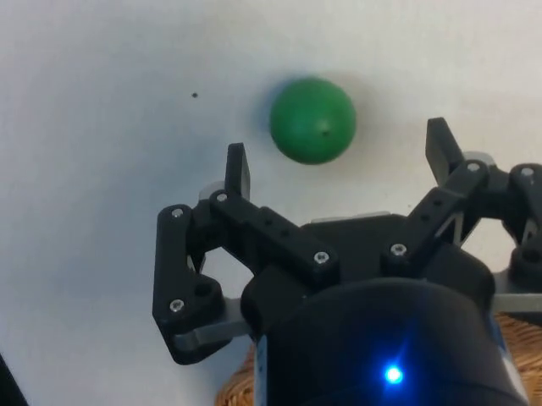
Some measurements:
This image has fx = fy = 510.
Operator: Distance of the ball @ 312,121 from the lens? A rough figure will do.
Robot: Approximately 241 mm
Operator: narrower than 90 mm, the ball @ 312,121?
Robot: Yes
